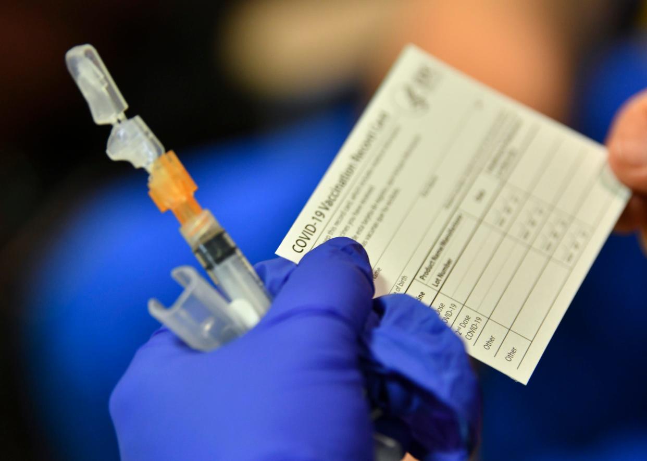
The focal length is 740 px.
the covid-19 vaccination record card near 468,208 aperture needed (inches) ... 3
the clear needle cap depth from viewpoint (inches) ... 8
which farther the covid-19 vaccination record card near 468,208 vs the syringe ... covid-19 vaccination record card
